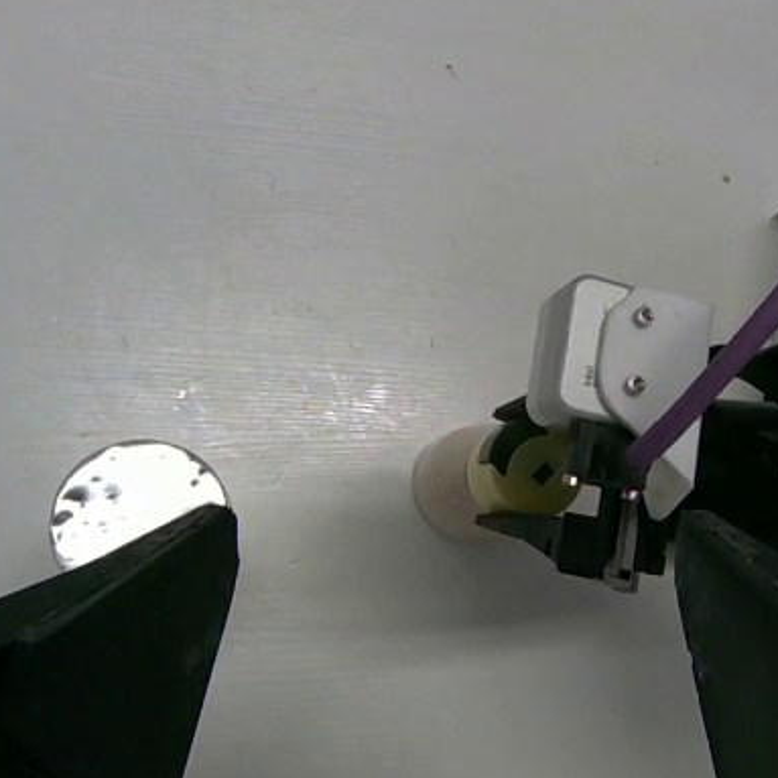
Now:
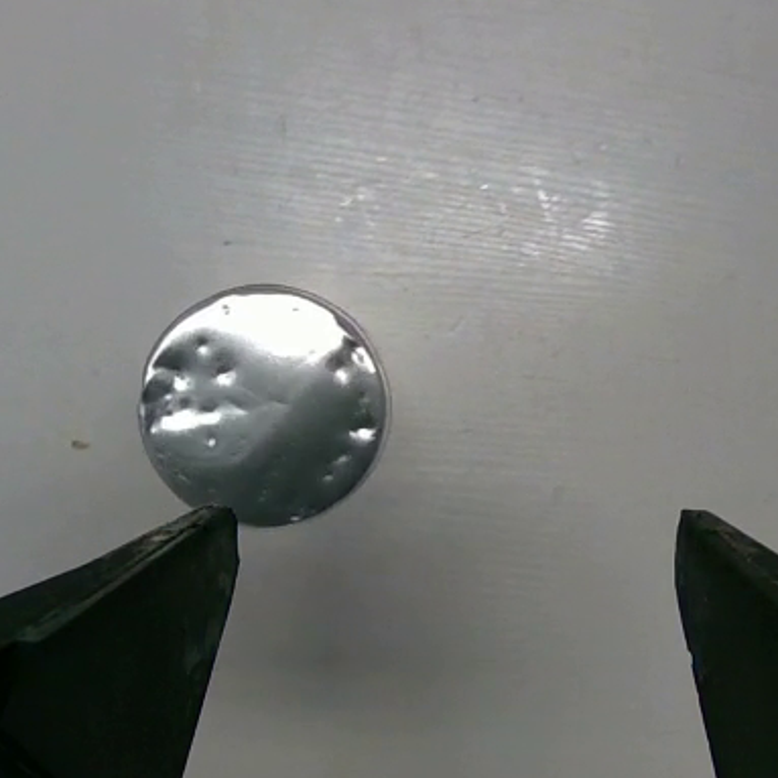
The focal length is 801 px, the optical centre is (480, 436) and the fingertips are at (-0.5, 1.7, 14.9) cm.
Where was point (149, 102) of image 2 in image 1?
[12, 333]
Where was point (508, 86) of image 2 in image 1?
[298, 301]
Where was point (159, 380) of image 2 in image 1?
[66, 510]
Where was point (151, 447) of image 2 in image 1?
[61, 559]
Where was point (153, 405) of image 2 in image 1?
[62, 527]
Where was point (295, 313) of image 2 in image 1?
[163, 459]
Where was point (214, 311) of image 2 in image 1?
[102, 460]
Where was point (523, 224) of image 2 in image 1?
[321, 398]
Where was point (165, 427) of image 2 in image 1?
[72, 544]
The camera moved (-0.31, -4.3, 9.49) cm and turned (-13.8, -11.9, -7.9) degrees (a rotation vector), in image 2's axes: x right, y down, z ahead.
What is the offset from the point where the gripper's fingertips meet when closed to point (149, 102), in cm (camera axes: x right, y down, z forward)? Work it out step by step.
Same point in image 1: (12, 333)
Lens distortion: small
Corrected for the turn = (12, 333) rotated by (13.8, 11.9, 7.9) degrees = (221, 94)
Shift in x = 221 - 149 = 72 px
Pixels from centre = 221 - 480 = -259 px
Depth = (focal length * move right - pixels from centre * move ahead) / shift = (801 * (-0.31) - (-259) * 9.49) / 72 = (-248.31 - (-2457.91)) / 72 = 2209.6 / 72 = 30.7 cm
Right of the camera ~ -12.8 cm
Down from the camera ~ -13.0 cm
From the fingertips = (right, down, depth) - fingertips = (-12.8, -13.0, 30.7) - (-0.5, 1.7, 14.9) = (-12.3, -14.7, 15.8) cm
Is that point where the fingertips would close? no
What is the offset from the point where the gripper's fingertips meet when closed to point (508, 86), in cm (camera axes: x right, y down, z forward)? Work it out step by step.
Same point in image 1: (298, 301)
Lens distortion: small, but the parallax is too slight for a reliable depth
Depth ~ 32.8 cm
Right of the camera ~ 1.2 cm
Down from the camera ~ -14.5 cm
From the fingertips = (right, down, depth) - fingertips = (1.2, -14.5, 32.8) - (-0.5, 1.7, 14.9) = (1.7, -16.2, 17.9) cm
Is that point where the fingertips would close? no
